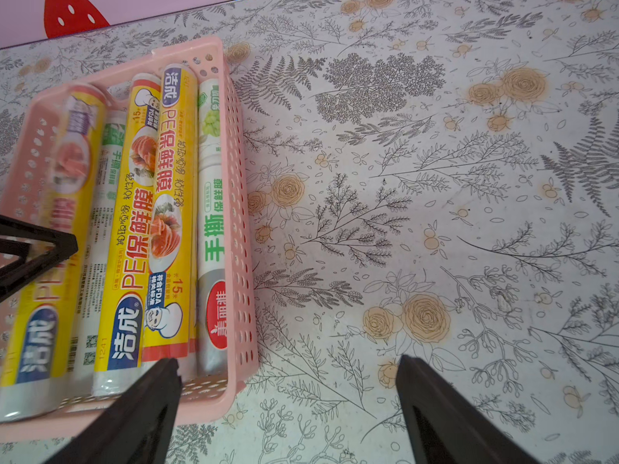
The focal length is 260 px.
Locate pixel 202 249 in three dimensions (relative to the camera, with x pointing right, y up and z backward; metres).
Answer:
(-0.101, -0.015, -0.235)

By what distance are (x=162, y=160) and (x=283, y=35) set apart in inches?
10.79

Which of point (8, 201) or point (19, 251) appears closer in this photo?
point (19, 251)

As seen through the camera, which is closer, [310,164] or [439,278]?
[439,278]

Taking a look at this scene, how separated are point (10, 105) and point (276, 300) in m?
0.607

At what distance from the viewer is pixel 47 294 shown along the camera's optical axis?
210 millimetres

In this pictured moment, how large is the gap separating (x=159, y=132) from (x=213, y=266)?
145 mm

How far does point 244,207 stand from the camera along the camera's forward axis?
11.07 inches

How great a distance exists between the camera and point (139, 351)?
20.0 centimetres

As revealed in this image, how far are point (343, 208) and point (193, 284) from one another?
0.544 ft

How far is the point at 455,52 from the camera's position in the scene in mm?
334

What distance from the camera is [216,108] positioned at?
289 mm

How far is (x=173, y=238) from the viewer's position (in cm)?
21.6

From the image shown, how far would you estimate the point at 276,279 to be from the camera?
0.269 m

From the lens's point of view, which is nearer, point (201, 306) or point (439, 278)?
point (201, 306)

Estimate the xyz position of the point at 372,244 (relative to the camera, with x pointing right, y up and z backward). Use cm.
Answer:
(6.2, -1.2, -26.9)

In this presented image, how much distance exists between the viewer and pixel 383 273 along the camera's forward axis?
260mm
